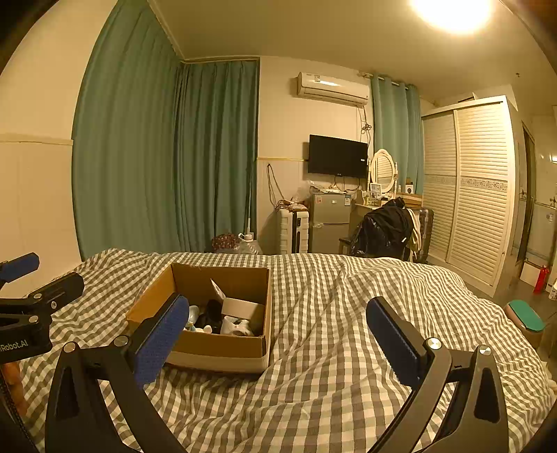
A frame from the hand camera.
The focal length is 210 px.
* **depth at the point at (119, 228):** 1.1 m.
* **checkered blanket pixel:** (330, 306)
